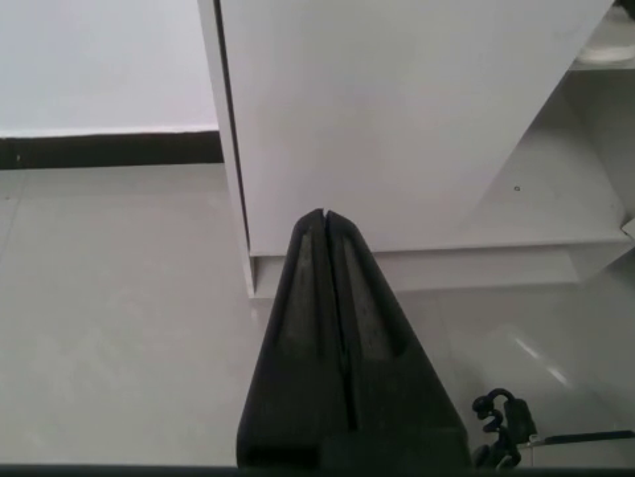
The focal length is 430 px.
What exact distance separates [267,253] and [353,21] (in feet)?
0.918

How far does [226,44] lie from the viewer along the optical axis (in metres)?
0.266

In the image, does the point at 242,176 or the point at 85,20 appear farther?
the point at 85,20

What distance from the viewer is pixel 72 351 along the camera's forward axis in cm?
54.8

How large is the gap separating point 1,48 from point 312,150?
455mm

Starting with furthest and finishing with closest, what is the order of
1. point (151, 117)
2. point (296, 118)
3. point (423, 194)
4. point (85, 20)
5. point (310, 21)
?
point (151, 117) > point (85, 20) > point (423, 194) > point (296, 118) > point (310, 21)

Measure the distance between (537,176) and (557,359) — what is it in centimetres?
24.7

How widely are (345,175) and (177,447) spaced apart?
14.83 inches

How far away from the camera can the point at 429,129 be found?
0.351m

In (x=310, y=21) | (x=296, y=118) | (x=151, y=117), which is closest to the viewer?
(x=310, y=21)

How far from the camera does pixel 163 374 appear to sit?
0.546m

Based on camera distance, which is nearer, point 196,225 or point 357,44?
point 357,44

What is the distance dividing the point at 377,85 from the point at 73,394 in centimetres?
50.7

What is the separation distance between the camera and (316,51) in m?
0.279

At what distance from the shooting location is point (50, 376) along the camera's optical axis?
20.90 inches

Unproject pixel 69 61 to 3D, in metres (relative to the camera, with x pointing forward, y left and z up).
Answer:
(0.547, 0.322, 0.229)

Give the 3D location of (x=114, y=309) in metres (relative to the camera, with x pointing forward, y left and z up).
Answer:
(0.582, 0.280, -0.097)

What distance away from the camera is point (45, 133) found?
2.079ft

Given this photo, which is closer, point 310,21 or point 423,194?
point 310,21

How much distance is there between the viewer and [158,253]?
2.066 feet

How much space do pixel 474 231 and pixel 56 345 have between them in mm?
548

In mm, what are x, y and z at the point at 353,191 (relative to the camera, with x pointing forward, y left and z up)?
(409, -32, 44)

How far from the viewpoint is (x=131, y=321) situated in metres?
0.576
